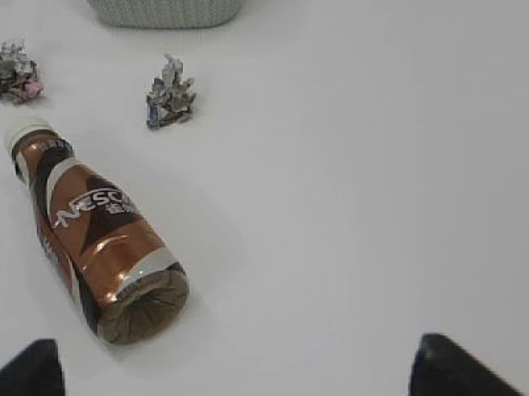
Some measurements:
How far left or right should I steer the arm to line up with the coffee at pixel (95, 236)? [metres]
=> 0.069 metres to the left.
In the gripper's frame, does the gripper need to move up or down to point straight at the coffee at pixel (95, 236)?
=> Down.
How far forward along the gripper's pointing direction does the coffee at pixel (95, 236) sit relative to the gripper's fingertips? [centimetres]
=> Roughly 20.7 centimetres.
